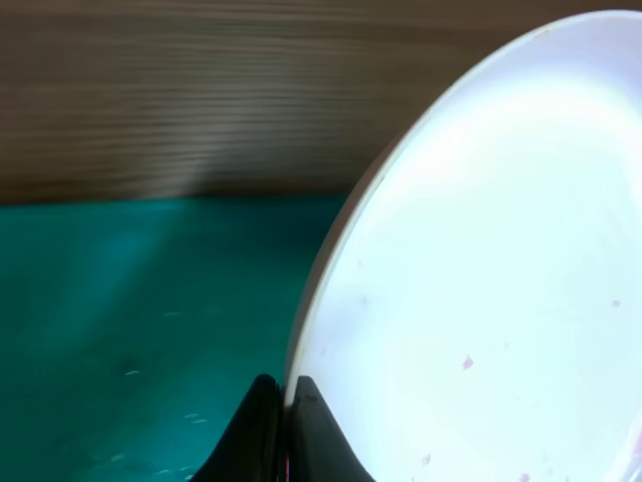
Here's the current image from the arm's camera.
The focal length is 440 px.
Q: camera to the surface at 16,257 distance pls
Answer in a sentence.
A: I'd estimate 0.191 m.
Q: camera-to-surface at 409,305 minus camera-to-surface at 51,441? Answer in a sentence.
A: My estimate is -0.099 m.
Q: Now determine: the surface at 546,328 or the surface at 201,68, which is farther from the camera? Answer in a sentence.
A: The surface at 201,68 is further away.
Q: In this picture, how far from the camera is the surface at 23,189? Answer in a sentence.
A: It's roughly 0.192 m from the lens.
